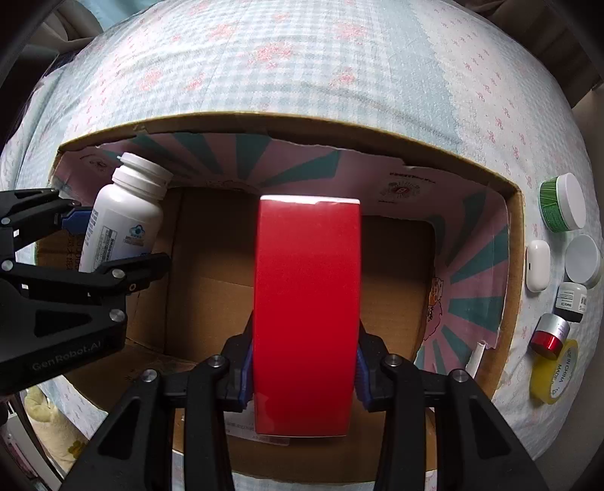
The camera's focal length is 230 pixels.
width across the red carton @ (306,302) (cm)	4.2
less depth (the bed @ (302,68) vs the red carton @ (306,302))	red carton
